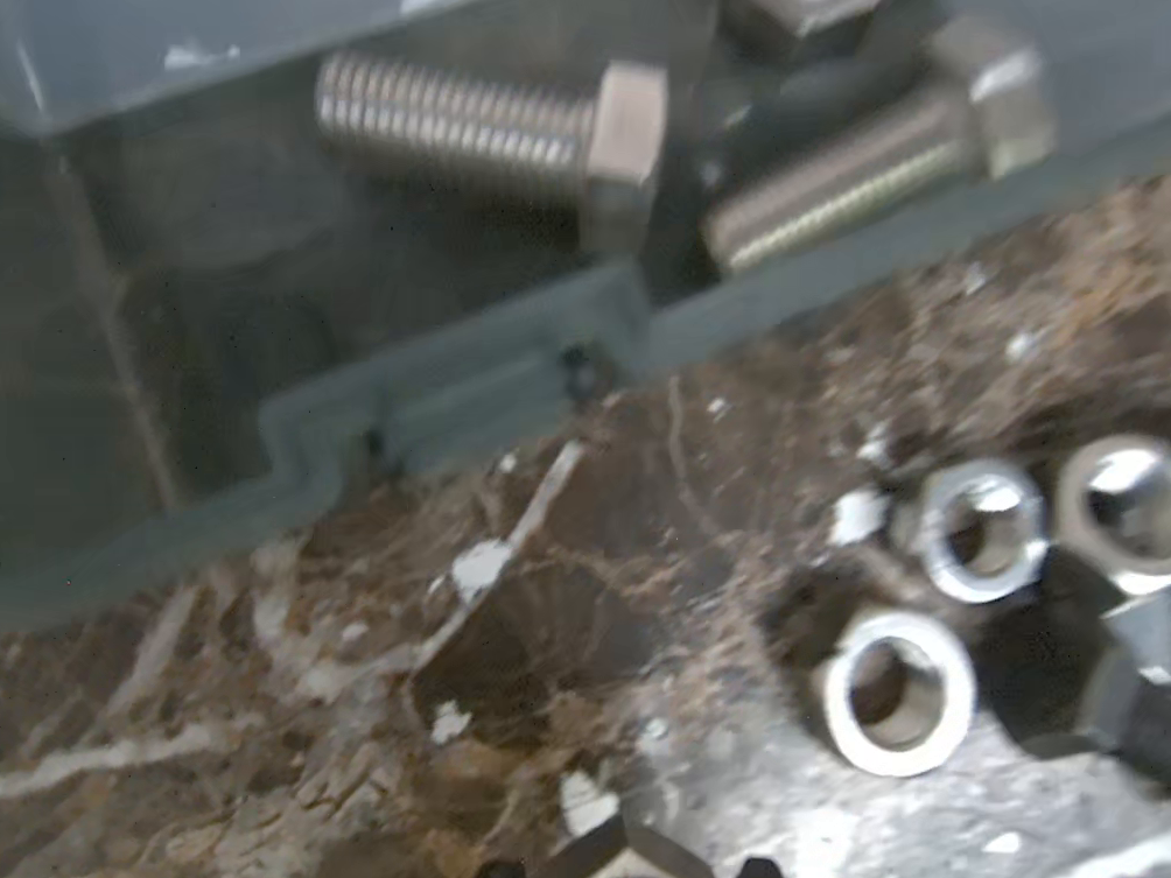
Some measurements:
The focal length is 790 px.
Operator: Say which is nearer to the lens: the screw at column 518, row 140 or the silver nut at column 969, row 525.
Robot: the screw
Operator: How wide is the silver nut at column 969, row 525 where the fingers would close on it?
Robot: 2.3 cm
